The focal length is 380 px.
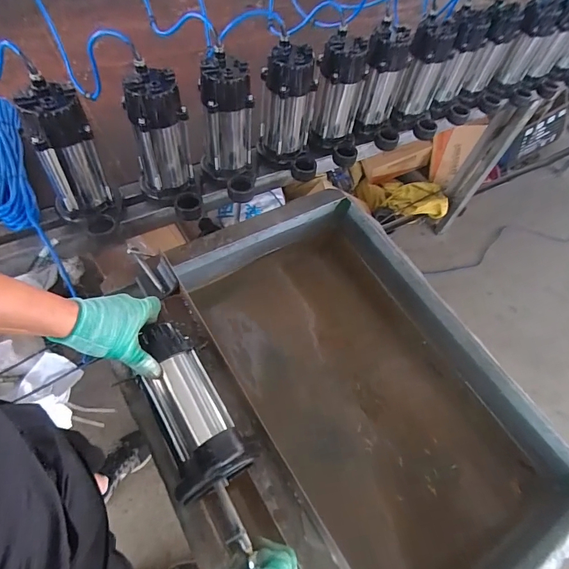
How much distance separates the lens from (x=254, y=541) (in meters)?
0.454

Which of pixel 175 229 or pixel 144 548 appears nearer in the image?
pixel 144 548

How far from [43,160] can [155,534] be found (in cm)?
105.1

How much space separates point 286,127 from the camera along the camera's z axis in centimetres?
82.2

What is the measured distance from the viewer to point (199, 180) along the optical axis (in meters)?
0.826

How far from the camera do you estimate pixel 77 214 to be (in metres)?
0.702

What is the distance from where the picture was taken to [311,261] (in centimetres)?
94.2

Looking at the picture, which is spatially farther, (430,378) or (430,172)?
(430,172)

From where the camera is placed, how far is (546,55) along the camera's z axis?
3.538 feet

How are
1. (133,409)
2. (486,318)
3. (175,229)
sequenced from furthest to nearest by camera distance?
(486,318), (175,229), (133,409)

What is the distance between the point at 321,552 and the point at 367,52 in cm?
88.5

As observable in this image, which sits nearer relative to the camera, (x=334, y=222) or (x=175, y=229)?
(x=334, y=222)

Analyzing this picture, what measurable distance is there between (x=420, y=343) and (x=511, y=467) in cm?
29.2

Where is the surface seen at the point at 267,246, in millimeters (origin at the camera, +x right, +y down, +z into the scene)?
(-37, -83, 841)

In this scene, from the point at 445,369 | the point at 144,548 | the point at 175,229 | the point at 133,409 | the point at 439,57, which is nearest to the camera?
the point at 133,409

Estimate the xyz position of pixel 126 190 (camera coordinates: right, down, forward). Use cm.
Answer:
(-32.8, -19.4, 79.6)

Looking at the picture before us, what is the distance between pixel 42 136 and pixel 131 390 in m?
0.412

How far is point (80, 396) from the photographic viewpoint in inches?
51.40

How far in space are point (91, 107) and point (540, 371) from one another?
5.793 feet

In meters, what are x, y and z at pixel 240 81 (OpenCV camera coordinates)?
(-0.077, -0.351, 0.662)

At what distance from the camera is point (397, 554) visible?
2.253ft

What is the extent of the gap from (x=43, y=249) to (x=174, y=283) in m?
0.254

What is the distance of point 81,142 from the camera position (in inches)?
23.98
